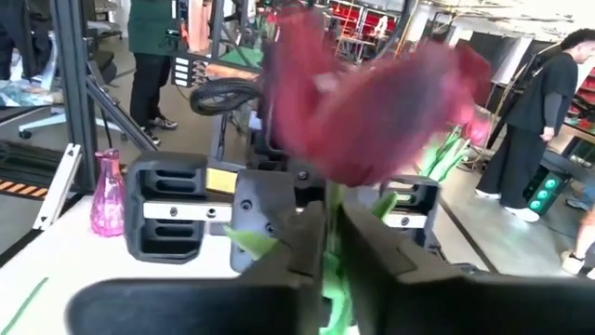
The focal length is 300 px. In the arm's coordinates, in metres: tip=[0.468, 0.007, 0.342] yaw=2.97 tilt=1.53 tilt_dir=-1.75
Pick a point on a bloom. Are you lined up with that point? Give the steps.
Bloom: at (373, 102)
Spot straight below the gripper: (325, 216)
Gap right in the picture ≈ 0.002 m
Gap up in the picture ≈ -0.007 m, after correcting for the viewing angle (in raw pixels, the point is above the landing spot)
Picture right, in the arm's axes = (cos(yaw), sin(yaw)) = (cos(2.97), sin(2.97)) = (-0.985, 0.171)
Picture up, in the arm's axes = (-sin(yaw), cos(yaw)) = (-0.171, -0.985)
Move = gap right · picture right + gap up · picture up = 0.002 · (-0.985, 0.171) + (-0.007) · (-0.171, -0.985) = (-0.001, 0.007) m
Target = tip + move = (0.468, 0.007) + (-0.001, 0.007) = (0.467, 0.014) m
Length of the move = √((-0.001)² + 0.007²) = 0.007 m
Lined up (within 0.02 m)? 0.007 < 0.02, so yes
